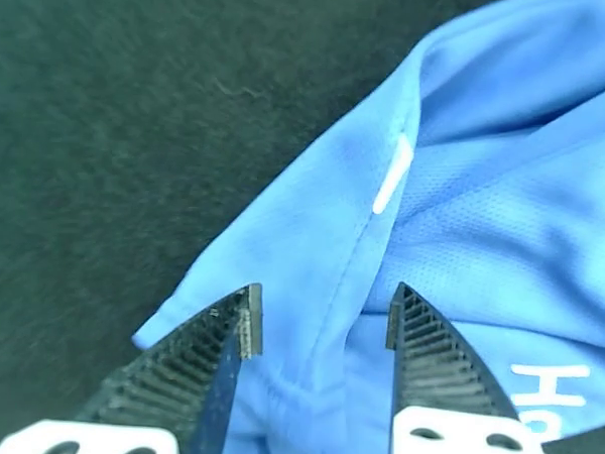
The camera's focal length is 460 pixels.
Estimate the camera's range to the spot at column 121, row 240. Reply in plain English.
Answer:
The distance from the camera to the spot at column 121, row 240 comes out to 6.4 in.
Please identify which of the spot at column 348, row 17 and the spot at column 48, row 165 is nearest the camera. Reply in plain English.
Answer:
Comparing the spot at column 348, row 17 with the spot at column 48, row 165, the nearer to the camera is the spot at column 348, row 17.
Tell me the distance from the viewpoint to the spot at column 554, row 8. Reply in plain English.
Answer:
From the viewpoint of this photo, the spot at column 554, row 8 is 4.8 in away.
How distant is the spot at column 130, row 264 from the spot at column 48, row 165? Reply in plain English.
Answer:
Measured in 3D, the distance from the spot at column 48, row 165 to the spot at column 130, row 264 is 1.7 in.
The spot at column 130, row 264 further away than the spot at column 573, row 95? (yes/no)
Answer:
yes
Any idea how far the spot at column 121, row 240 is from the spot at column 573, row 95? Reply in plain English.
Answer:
The distance from the spot at column 121, row 240 to the spot at column 573, row 95 is 5.8 in.
